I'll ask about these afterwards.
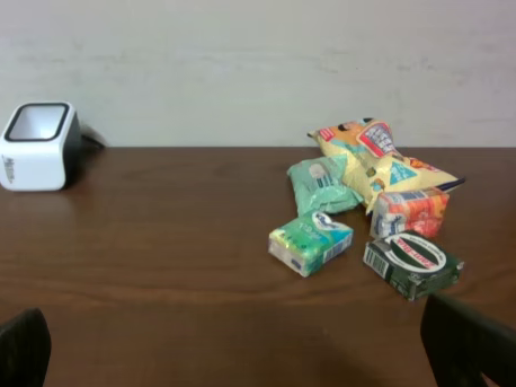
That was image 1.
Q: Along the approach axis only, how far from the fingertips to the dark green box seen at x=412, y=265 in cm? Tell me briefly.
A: 20.4 cm or so.
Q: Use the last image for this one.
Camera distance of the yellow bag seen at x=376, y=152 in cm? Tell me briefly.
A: Maybe 46.8 cm.
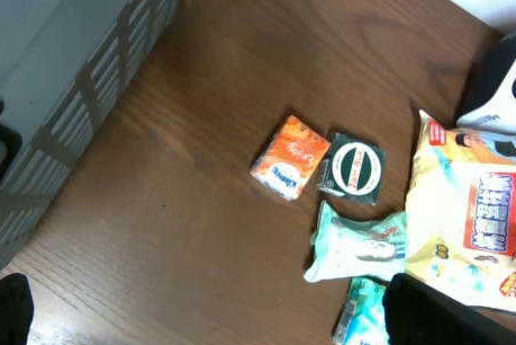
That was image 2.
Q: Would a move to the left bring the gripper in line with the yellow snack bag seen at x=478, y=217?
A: No
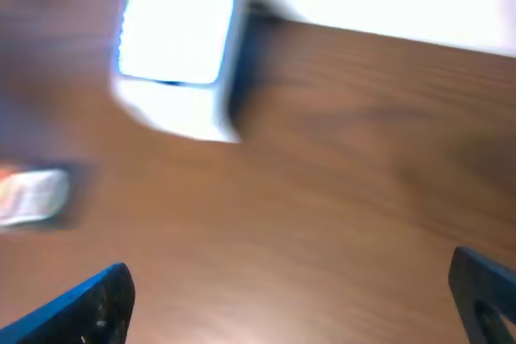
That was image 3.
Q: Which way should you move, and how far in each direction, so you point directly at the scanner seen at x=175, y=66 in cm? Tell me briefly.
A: Shift 9.4 cm left and 4.2 cm up.
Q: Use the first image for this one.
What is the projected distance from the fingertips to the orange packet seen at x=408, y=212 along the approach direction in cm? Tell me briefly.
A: Roughly 26.1 cm ahead of the tips.
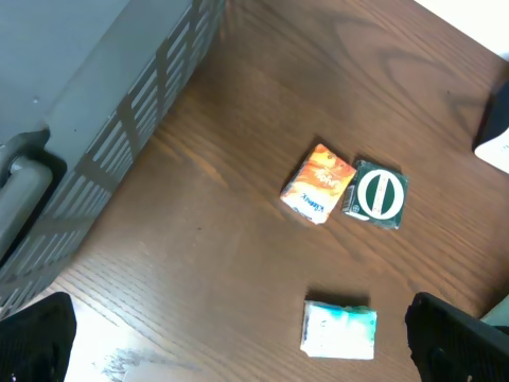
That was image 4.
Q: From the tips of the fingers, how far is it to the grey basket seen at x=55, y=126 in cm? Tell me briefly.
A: The fingertips are 13.2 cm from the grey basket seen at x=55, y=126.
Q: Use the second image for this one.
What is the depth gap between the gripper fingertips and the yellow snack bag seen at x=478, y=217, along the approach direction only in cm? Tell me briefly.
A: About 24.4 cm, forward only.
